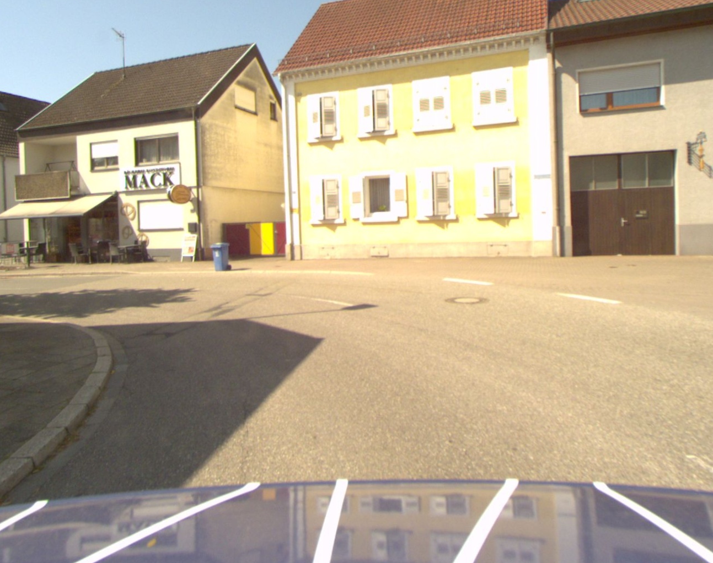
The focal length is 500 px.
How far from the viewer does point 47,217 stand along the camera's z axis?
2109 cm

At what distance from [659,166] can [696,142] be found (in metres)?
1.11

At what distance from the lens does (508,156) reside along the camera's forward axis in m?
16.3

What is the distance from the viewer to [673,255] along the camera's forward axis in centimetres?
1544

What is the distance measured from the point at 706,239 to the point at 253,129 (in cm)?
1879

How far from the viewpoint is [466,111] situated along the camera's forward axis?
16.5m

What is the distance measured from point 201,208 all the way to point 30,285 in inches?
268

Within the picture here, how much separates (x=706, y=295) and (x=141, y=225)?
2039 cm

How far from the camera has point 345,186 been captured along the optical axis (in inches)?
724

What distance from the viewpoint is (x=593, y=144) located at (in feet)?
50.0

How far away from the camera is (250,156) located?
931 inches

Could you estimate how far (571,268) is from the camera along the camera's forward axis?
1379 centimetres

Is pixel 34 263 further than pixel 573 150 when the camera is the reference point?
Yes

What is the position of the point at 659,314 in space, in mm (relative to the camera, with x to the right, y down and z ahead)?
(4625, 480, 7929)

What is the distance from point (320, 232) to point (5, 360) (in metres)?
13.4

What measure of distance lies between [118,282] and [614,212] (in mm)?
15884

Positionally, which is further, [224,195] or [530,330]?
[224,195]

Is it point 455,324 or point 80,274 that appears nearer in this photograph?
point 455,324

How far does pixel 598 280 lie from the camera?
455 inches

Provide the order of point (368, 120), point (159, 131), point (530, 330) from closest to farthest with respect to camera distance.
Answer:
point (530, 330) → point (368, 120) → point (159, 131)

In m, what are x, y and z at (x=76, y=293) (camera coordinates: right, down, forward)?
(-7.83, 0.31, 13.90)

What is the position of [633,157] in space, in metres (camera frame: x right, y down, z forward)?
(8.51, -3.87, 15.38)

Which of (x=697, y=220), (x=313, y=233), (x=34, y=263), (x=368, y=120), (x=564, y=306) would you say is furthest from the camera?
(x=34, y=263)
